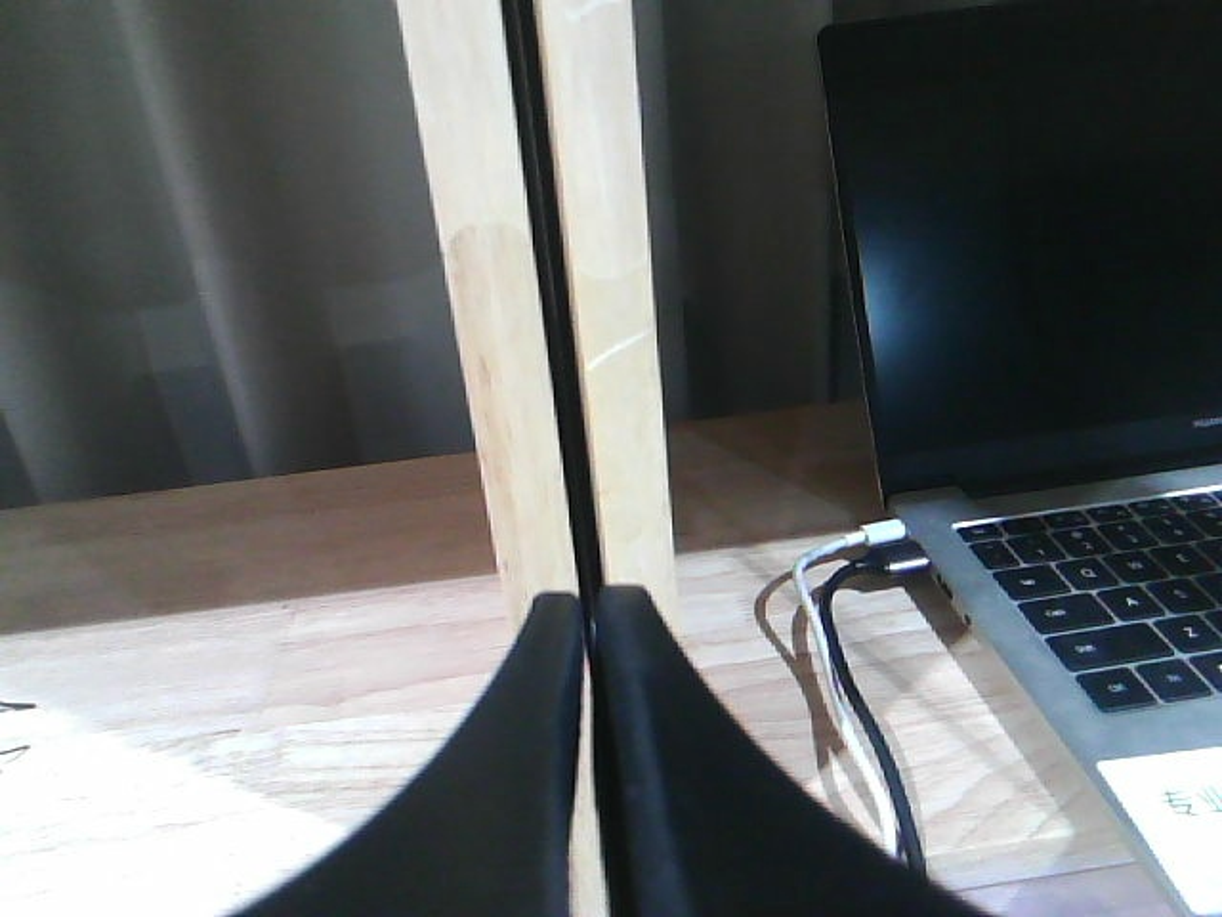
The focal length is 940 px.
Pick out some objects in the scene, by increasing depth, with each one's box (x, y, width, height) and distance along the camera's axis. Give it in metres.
1. light wooden board: [399, 0, 178, 621]; 0.179 m
2. light wooden board: [537, 0, 141, 619]; 0.185 m
3. black cable: [817, 554, 109, 321]; 0.277 m
4. white cable: [792, 520, 115, 338]; 0.401 m
5. silver laptop: [819, 0, 403, 915]; 0.426 m

